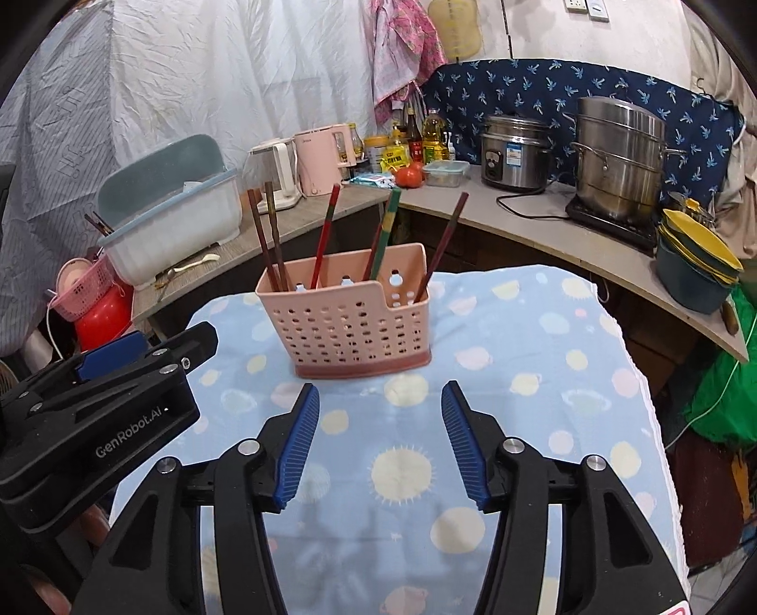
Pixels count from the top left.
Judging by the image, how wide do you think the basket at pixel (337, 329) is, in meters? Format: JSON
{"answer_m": 0.180}

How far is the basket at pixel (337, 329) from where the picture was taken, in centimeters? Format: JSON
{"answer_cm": 32.9}

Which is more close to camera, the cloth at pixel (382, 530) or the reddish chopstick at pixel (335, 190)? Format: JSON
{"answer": "cloth"}

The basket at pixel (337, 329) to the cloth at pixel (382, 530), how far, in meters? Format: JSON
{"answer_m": 0.221}

